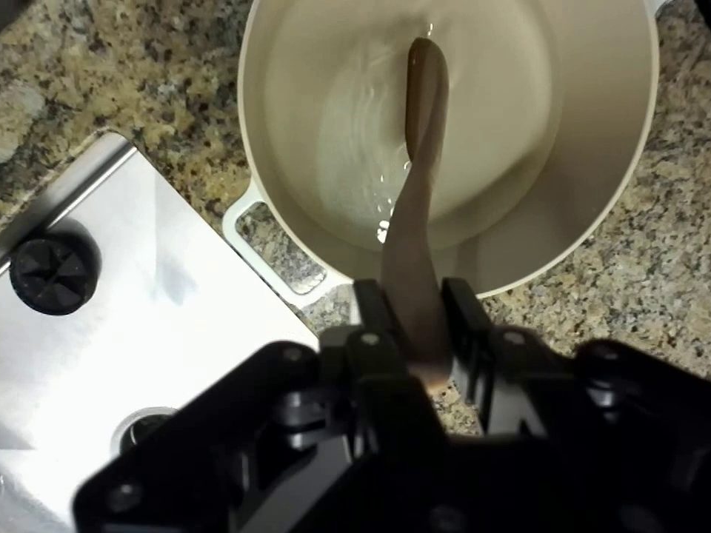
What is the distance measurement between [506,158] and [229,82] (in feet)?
0.710

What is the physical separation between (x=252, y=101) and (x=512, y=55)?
7.85 inches

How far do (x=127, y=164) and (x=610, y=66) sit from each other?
433mm

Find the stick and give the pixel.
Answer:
(418, 200)

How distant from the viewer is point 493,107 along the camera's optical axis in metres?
0.417

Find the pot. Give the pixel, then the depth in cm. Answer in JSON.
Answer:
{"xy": [606, 110], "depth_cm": 37.0}

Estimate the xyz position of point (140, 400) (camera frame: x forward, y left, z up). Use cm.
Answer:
(61.3, 25.0, -15.5)

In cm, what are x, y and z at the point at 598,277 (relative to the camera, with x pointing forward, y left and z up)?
(49.0, -21.0, -0.9)

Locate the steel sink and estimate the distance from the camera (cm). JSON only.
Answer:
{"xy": [195, 295], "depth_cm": 58.7}

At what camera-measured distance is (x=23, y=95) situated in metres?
0.367

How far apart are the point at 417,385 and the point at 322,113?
327mm

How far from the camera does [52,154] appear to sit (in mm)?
381

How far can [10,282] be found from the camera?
529 mm

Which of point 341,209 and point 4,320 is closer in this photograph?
point 341,209

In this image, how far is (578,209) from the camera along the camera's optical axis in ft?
1.208

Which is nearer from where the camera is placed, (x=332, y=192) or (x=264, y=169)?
(x=264, y=169)

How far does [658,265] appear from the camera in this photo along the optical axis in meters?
0.498

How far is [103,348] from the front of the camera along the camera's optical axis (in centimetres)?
58.7

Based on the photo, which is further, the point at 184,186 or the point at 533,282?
the point at 533,282

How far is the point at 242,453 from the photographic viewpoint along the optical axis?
3.81 inches
